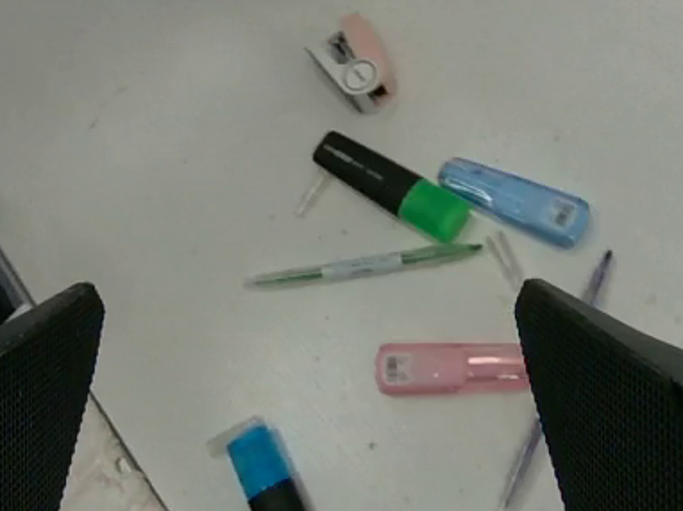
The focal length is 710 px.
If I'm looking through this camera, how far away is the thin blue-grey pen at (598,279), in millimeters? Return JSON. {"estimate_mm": 358}
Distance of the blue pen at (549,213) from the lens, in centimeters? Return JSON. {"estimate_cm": 37}
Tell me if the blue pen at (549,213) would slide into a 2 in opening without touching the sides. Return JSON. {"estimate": true}
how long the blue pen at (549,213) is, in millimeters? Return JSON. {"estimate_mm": 86}
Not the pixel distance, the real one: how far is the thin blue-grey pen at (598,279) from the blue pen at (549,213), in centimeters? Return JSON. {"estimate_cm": 4}
